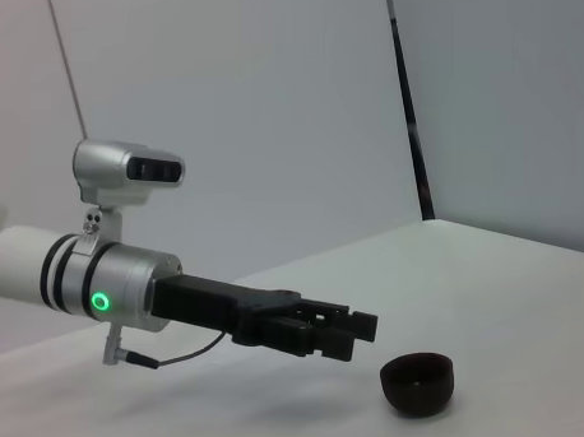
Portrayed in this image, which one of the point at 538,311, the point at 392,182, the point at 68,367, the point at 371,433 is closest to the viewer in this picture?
the point at 371,433

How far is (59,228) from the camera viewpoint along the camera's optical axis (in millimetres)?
859

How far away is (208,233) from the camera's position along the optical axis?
92.4 centimetres

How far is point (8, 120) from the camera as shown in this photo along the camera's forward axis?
81.9cm

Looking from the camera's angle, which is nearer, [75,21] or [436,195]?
[75,21]

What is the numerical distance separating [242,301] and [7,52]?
1.437ft

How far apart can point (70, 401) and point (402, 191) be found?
0.51 metres

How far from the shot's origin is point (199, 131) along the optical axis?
898 millimetres

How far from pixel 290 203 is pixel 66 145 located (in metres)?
0.27

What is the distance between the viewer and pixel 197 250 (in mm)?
922

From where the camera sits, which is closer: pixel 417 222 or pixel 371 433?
pixel 371 433

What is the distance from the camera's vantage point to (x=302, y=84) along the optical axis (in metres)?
0.94

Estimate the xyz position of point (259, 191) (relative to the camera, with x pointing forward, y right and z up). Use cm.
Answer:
(94.0, -4.0, 3.3)

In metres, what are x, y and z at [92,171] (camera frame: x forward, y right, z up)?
(0.558, -0.142, 0.034)

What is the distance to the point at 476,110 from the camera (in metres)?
0.90

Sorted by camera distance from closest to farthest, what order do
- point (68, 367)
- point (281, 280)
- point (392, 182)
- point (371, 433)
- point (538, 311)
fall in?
point (371, 433)
point (538, 311)
point (68, 367)
point (281, 280)
point (392, 182)

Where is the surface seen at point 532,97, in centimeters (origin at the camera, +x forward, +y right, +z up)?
(80.1, 25.3, 12.8)

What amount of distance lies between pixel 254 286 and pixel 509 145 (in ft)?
1.10

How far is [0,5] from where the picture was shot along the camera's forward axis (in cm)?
79.7

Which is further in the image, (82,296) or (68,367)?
(68,367)

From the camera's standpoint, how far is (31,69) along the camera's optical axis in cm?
81.8

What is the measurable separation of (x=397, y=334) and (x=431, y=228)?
0.34 meters

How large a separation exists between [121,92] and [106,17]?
8.1 cm
